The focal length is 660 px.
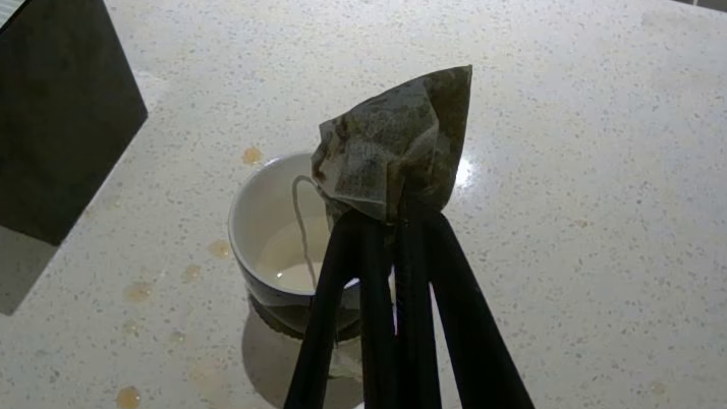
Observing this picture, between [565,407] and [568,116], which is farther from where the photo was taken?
[568,116]

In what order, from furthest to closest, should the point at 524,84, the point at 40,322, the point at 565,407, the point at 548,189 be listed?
the point at 524,84
the point at 548,189
the point at 40,322
the point at 565,407

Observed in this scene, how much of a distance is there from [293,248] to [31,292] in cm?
18.9

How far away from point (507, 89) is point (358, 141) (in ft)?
1.372

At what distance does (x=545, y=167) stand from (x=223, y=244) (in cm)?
23.5

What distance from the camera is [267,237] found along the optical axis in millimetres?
386

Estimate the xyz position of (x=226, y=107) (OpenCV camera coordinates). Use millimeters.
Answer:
(-108, -76, 513)

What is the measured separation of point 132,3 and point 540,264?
0.412 metres

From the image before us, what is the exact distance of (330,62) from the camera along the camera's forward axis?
0.536 meters

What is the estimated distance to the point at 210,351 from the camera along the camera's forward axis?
408mm

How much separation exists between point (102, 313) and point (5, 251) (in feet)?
0.308

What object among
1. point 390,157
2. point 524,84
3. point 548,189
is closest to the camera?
point 390,157

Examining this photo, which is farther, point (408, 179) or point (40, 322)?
point (40, 322)

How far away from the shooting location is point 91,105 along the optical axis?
439 millimetres

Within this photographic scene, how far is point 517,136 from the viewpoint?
1.616ft

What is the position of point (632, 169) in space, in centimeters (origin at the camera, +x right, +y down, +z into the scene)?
(19.1, -2.4, 47.5)

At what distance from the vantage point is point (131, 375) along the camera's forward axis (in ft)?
1.315

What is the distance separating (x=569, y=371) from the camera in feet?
1.297

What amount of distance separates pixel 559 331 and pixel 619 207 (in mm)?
106

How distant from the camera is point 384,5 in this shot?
569mm

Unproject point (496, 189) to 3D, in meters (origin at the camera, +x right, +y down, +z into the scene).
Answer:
(0.093, -0.010, 0.468)

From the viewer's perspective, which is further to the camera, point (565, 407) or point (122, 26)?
point (122, 26)

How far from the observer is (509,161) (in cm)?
48.1
